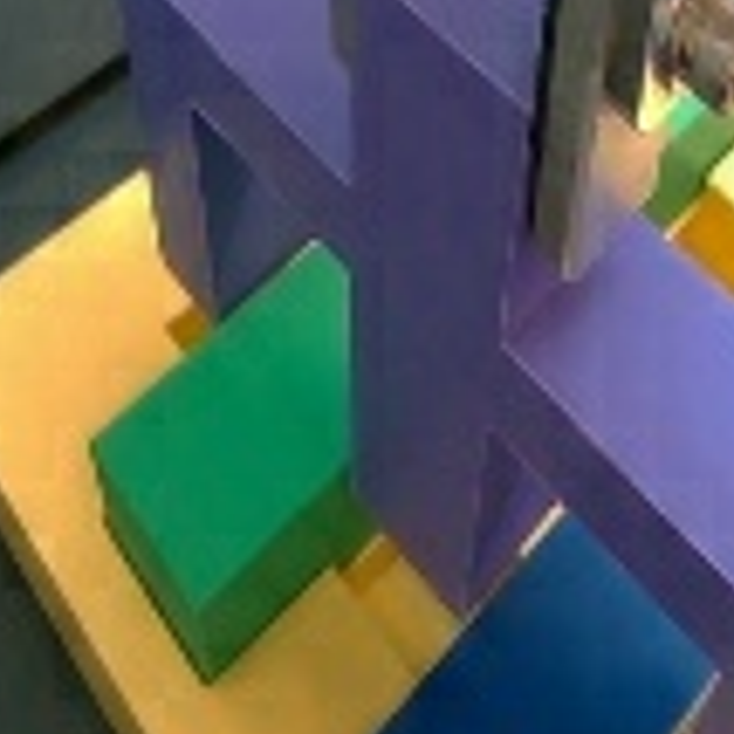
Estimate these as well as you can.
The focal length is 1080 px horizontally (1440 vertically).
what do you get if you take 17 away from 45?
45 minus 17 is 28.
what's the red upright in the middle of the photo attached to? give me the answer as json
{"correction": "the upright in the middle is purple, not red", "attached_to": "it appears to join purple crosspieces on either side"}
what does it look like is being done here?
it looks like colored blocks are being put together or taken apart on a base.
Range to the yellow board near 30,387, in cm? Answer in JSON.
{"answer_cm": 25}
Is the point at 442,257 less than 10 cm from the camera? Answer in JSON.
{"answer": false}
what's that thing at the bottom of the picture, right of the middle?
it's a blue block with a flat top, partly cut off by the bottom edge.
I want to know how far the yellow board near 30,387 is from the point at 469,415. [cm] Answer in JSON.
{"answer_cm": 13}
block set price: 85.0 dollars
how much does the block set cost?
the block set costs 85.0 dollars.
